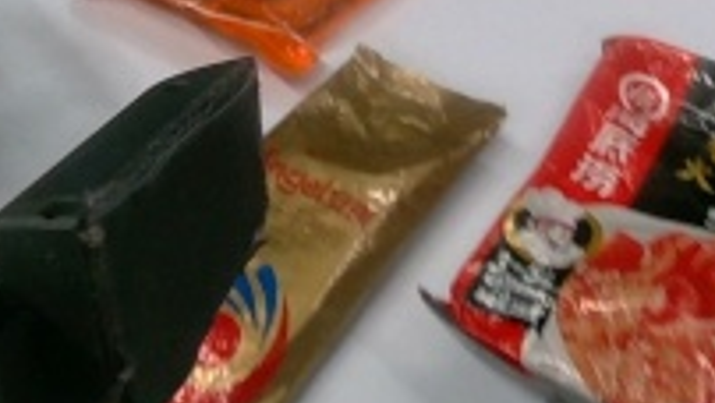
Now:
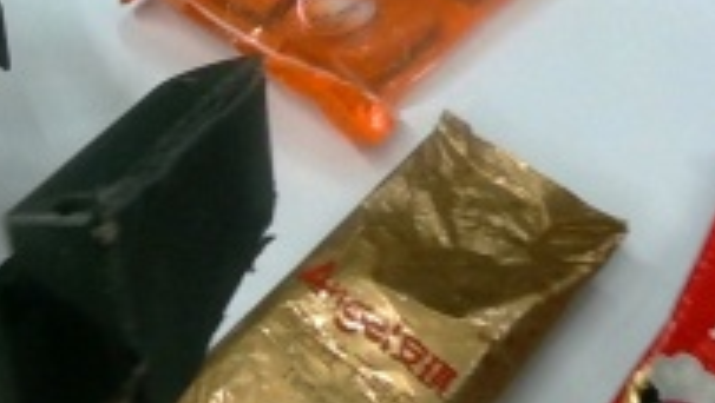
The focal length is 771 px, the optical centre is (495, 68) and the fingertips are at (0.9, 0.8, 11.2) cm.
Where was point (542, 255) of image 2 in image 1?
[440, 138]
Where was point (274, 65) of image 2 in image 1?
[213, 21]
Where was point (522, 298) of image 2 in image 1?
[426, 162]
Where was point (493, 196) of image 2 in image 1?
[401, 104]
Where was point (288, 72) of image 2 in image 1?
[227, 26]
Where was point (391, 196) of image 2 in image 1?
[318, 104]
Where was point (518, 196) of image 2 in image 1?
[421, 103]
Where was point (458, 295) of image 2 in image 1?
[375, 161]
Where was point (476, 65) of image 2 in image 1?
[383, 15]
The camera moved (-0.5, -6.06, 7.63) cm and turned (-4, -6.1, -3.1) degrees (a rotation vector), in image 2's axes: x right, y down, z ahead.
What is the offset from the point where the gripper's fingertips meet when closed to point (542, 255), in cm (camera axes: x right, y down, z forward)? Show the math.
In image 1: (440, 138)
Lens distortion: small
With the camera's turn undone = (440, 138) rotated by (4, 6.1, 3.1) degrees = (520, 83)
Parallax in y = 83 - 255 = -172 px
Pixels from centre = 83 - 68 = 15 px
Depth = (focal length · move down - pixels from centre · move ahead) / parallax = (771 · (-6.06) - 15 · 7.63) / (-172) = (-4672.26 - 114.45) / (-172) = -4786.71 / (-172) = 27.8 cm
Right of the camera = (x - centre x) · depth / focal length = (542 - 495) · 27.8 / 771 = 1.7 cm
Down from the camera = (y - centre y) · depth / focal length = (255 - 68) · 27.8 / 771 = 6.7 cm
From the fingertips = (right, down, depth) - fingertips = (1.7, 6.7, 27.8) - (0.9, 0.8, 11.2) = (0.8, 5.9, 16.6) cm
Would closing now pinch that exact spot? no
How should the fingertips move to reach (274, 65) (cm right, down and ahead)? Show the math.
In image 1: (213, 21)
Lens distortion: small
With the camera's turn undone = (213, 21) rotated by (4, 6.1, 3.1) degrees = (305, -44)
Parallax in y = -44 - 65 = -109 px
Pixels from centre = -44 - 68 = -112 px
Depth = (focal length · move down - pixels from centre · move ahead) / parallax = (771 · (-6.06) - (-112) · 7.63) / (-109) = (-4672.26 - (-854.56)) / (-109) = -3817.7 / (-109) = 35.0 cm
Right of the camera = (x - centre x) · depth / focal length = (274 - 495) · 35.0 / 771 = -10.0 cm
Down from the camera = (y - centre y) · depth / focal length = (65 - 68) · 35.0 / 771 = -0.1 cm
From the fingertips = (right, down, depth) - fingertips = (-10.0, -0.1, 35.0) - (0.9, 0.8, 11.2) = (-10.9, -0.9, 23.8) cm
Would closing now pinch that exact spot? no
